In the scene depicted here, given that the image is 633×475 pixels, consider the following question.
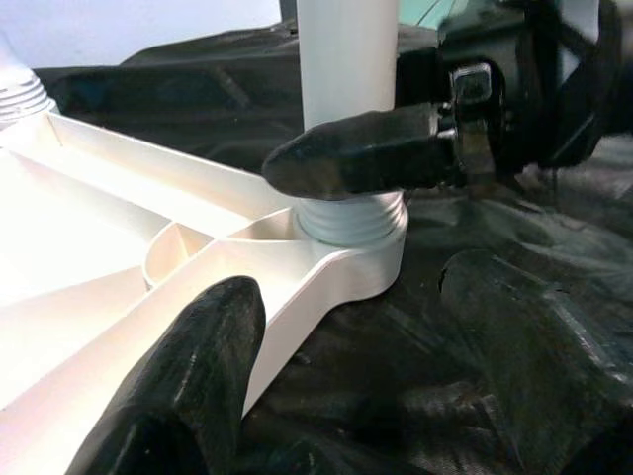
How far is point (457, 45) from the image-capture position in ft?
0.43

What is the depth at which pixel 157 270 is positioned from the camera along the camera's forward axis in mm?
143

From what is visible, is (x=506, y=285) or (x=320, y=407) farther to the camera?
(x=320, y=407)

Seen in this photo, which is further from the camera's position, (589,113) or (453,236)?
(453,236)

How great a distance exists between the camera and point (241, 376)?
0.08 meters

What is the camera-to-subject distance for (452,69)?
5.23 inches

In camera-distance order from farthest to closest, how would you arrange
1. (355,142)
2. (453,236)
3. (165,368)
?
(453,236), (355,142), (165,368)

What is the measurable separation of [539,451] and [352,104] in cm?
9.9

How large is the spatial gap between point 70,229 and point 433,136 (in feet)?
0.65

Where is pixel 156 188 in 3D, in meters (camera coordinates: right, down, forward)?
(-0.095, -0.028, 0.229)

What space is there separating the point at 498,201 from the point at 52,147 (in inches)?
11.34

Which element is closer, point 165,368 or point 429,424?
point 165,368

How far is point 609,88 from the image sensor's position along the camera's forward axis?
117 millimetres

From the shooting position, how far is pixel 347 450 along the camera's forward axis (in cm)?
11.9

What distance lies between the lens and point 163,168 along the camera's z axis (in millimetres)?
227

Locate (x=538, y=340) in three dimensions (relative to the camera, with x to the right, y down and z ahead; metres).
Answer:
(0.036, 0.017, 0.066)

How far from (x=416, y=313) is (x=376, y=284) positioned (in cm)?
2.0

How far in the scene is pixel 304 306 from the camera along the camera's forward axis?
0.14 meters

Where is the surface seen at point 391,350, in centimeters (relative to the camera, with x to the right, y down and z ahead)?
(2.5, 4.1, 14.7)

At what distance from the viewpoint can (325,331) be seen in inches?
6.09

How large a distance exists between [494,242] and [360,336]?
8.2cm

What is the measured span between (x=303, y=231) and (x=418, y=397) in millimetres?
71

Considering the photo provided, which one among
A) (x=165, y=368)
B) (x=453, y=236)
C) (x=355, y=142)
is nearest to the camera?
(x=165, y=368)
